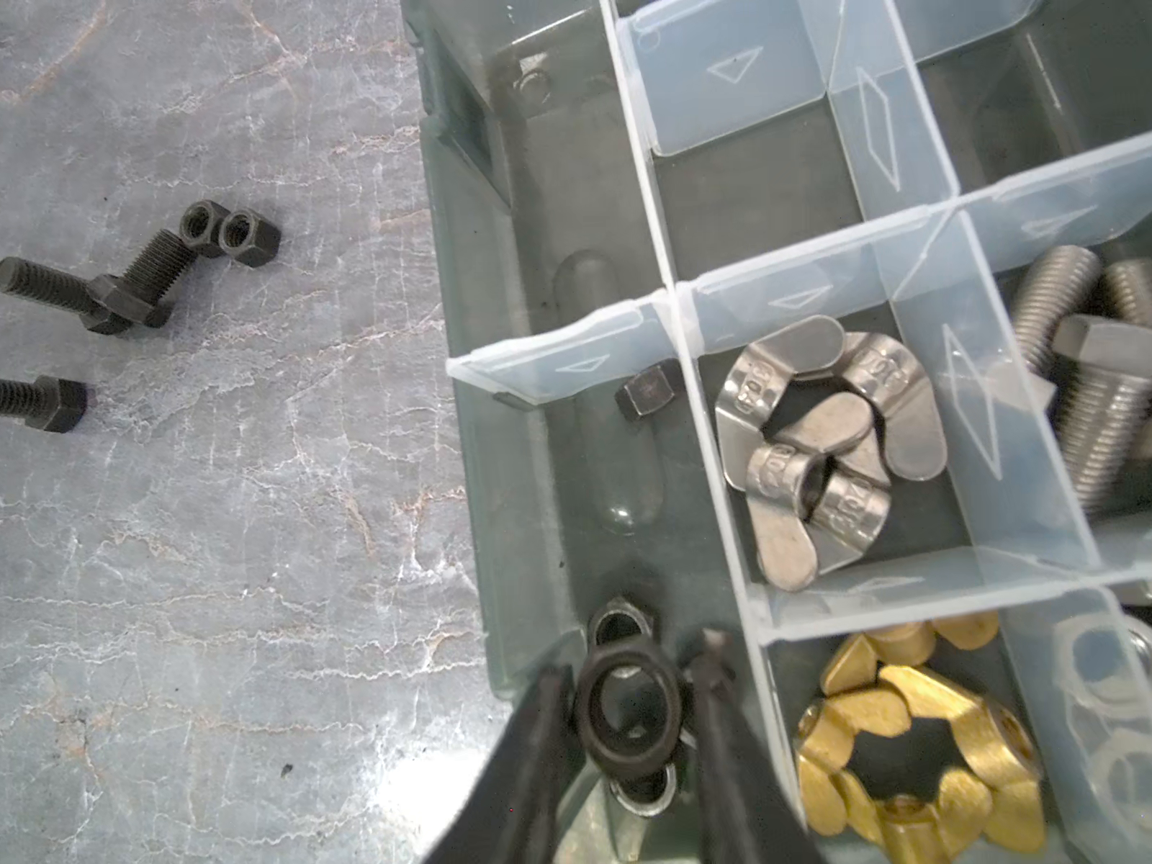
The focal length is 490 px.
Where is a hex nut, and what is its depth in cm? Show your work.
Pixel: (200, 223)
Edges: (200, 254), (206, 200)
Span in pixels = √((206 - 200)² + (254 - 200)²) = 54 px
Physical span ≈ 2.5 cm
Distance = focal length · physical span / span in pixels = 490 · 2.5 / 54 = 22.7 cm
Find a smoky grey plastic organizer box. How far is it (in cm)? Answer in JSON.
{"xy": [714, 64], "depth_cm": 14.6}
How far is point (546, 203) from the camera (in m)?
0.191
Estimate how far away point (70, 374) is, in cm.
24.4
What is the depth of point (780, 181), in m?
0.169
